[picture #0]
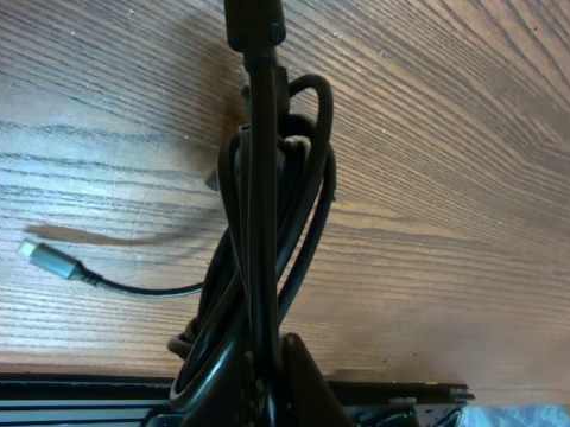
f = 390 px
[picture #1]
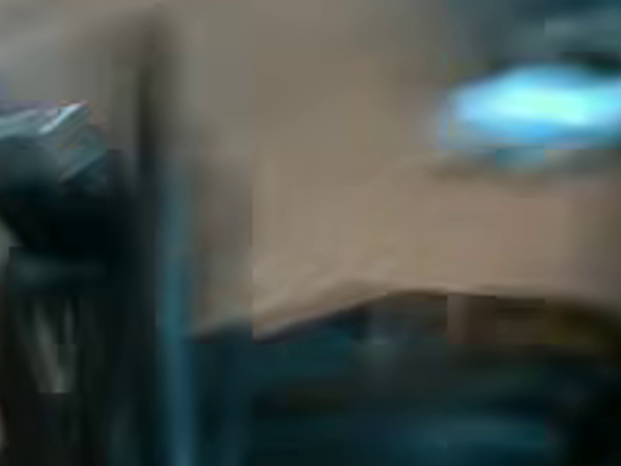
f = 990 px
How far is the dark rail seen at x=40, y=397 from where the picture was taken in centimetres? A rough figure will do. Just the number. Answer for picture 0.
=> 26
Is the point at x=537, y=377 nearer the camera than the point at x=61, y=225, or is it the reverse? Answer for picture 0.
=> point at x=61, y=225
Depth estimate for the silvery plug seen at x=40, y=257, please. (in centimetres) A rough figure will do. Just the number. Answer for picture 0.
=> 21
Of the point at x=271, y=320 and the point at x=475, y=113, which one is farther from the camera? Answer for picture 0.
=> point at x=475, y=113
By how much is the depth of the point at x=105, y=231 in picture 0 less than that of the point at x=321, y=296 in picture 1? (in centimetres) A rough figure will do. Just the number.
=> 17
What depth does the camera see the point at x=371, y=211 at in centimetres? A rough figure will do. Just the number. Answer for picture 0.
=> 26
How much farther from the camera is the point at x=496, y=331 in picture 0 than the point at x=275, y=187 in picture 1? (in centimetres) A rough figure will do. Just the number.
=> 7
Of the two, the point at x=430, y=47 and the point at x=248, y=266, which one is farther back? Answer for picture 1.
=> point at x=430, y=47
